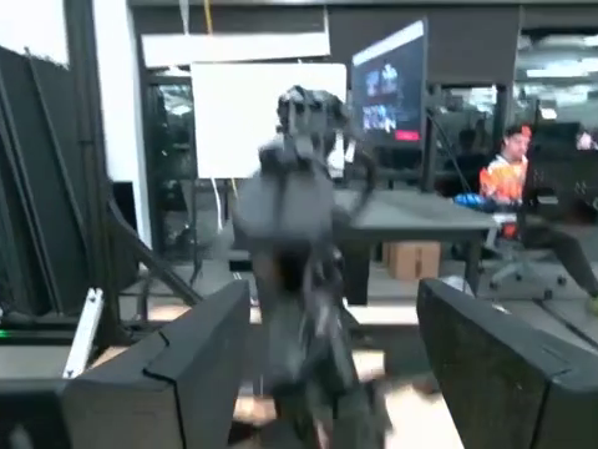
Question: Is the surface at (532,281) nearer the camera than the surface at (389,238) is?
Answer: Nope

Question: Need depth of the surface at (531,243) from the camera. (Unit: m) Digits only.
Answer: 2.54

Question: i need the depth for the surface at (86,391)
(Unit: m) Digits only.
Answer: 0.04

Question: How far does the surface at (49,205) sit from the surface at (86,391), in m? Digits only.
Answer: 3.18

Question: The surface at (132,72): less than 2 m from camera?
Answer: Nope

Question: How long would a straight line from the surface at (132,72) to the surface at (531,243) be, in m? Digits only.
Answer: 3.27

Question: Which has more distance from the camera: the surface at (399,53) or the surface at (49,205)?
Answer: surface at (49,205)

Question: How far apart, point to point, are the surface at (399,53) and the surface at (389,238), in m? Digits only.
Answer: 0.54

